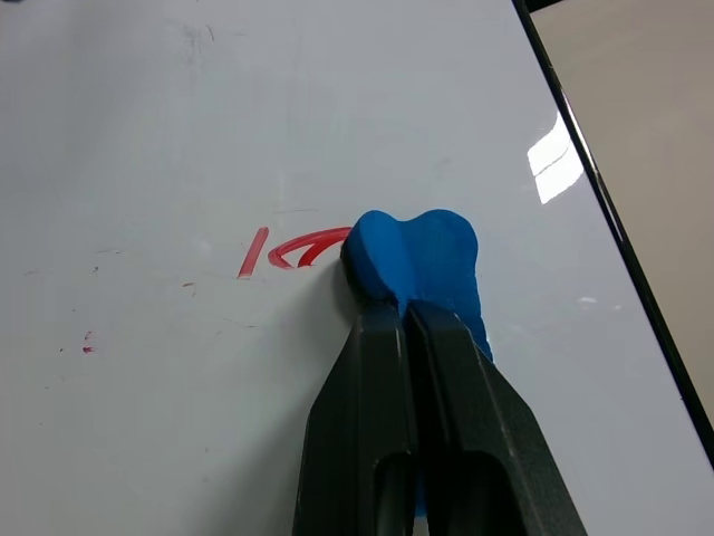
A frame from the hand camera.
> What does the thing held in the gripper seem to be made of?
Soft foam or felt
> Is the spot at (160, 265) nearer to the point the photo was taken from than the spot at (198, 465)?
No.
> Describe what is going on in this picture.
A black gripper is holding a blue object against a glossy white surface with red marks on it, as if wiping them away. Small specks and faint smudges are scattered around the surface. A dark edge runs down the right side, with a plain beige area beyond it.
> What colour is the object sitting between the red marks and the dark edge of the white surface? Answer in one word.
Blue
